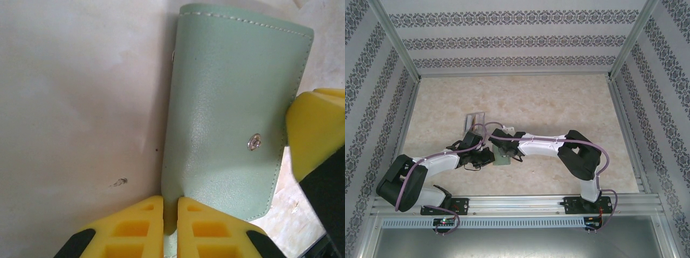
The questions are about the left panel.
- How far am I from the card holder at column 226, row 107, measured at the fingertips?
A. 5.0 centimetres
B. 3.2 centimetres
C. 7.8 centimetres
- A. 5.0 centimetres
